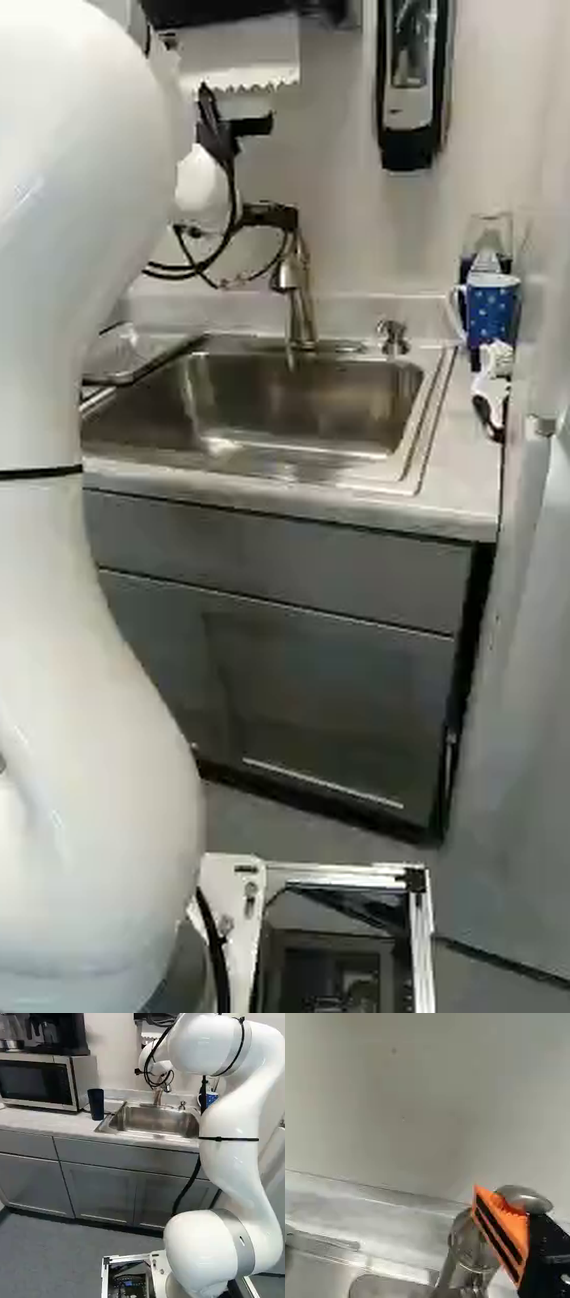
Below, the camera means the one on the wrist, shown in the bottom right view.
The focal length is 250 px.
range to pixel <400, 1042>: 9.0 in.
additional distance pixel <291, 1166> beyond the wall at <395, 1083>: 3.8 in.
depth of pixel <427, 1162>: 12.7 in.
